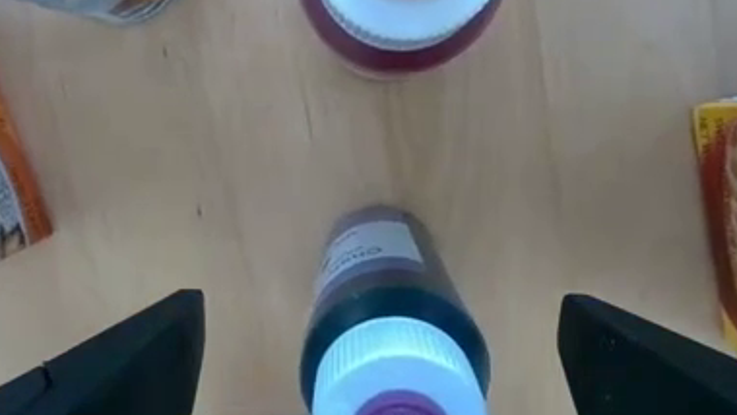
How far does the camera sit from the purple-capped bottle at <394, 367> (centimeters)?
Close to 9.4 cm.
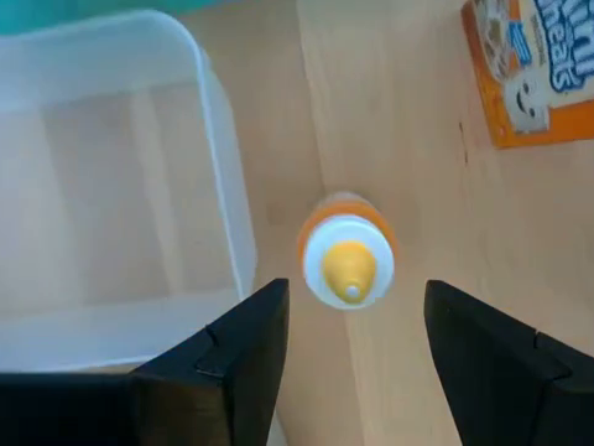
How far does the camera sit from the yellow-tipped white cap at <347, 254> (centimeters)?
Close to 11.2 cm.
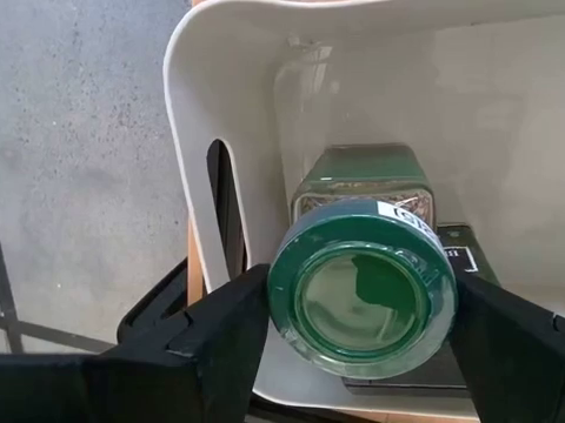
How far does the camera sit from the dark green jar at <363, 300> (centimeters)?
Close to 8.8 cm.
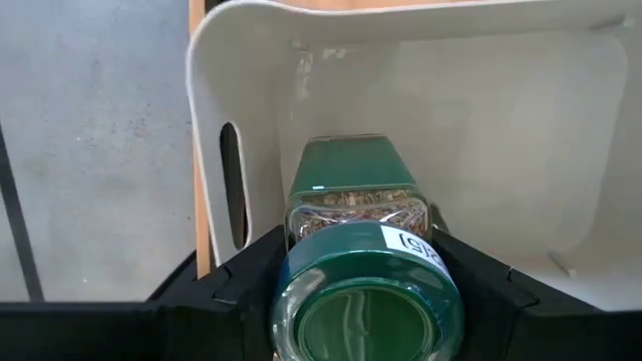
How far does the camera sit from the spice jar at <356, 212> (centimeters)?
Close to 8.7 cm.
